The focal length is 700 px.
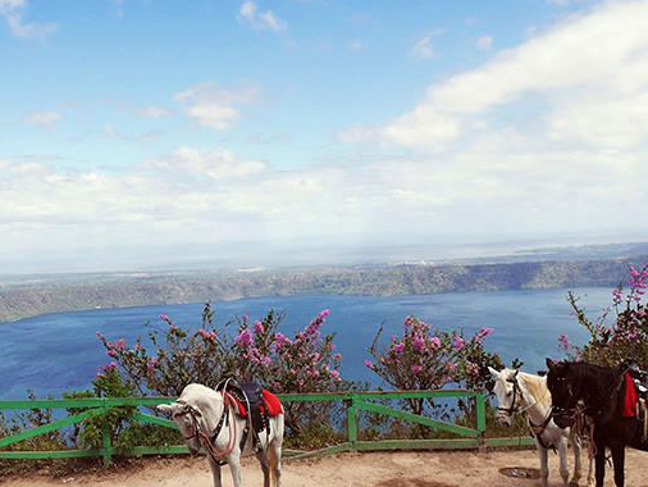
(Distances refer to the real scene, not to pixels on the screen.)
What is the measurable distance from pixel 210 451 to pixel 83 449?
12.7ft

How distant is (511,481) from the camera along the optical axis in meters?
10.7

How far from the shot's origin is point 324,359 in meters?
14.5

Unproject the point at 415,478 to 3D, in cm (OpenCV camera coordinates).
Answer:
(130, 357, 1068)

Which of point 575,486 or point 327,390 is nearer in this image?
point 575,486

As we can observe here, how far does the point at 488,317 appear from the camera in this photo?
25480 millimetres

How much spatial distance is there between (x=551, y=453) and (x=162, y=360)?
7.25 meters

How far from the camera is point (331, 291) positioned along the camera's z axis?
1504 inches

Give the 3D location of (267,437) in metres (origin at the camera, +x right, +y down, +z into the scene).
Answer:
(-0.75, 2.51, 8.79)

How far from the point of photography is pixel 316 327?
47.6 feet

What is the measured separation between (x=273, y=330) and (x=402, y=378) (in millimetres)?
2829

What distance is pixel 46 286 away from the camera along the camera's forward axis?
189 feet

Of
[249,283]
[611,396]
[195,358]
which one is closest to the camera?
[611,396]

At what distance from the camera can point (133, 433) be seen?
1109 centimetres

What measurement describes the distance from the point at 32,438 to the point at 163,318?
3.87 metres

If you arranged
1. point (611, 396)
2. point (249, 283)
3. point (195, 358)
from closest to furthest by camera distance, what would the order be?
point (611, 396) < point (195, 358) < point (249, 283)

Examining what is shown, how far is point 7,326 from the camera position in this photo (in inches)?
1317

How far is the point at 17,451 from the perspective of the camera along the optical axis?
10.7m

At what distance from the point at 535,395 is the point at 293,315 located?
871 centimetres

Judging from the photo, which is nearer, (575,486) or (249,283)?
(575,486)

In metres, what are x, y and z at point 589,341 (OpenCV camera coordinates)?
(5.03, 2.06, 15.14)

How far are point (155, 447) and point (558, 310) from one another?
50.3ft

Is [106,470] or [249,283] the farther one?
[249,283]
